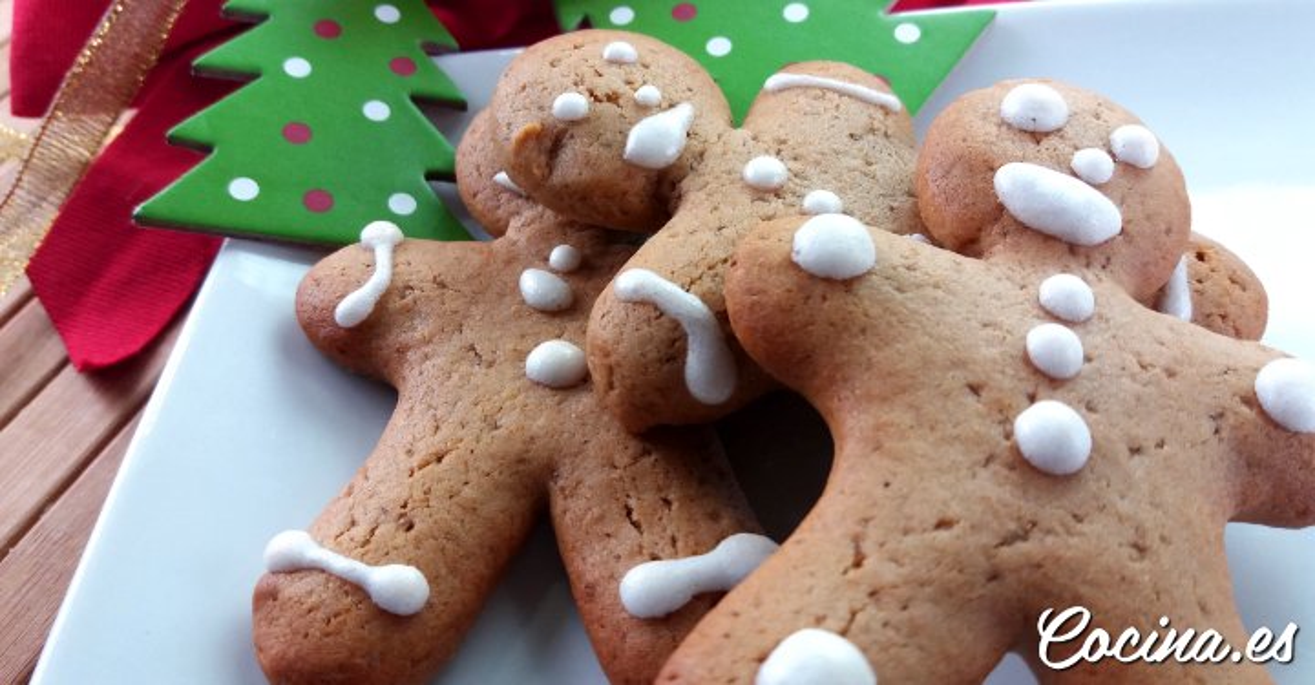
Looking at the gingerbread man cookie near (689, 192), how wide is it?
54 millimetres

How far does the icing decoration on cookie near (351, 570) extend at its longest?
21 millimetres

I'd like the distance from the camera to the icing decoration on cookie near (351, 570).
226 millimetres

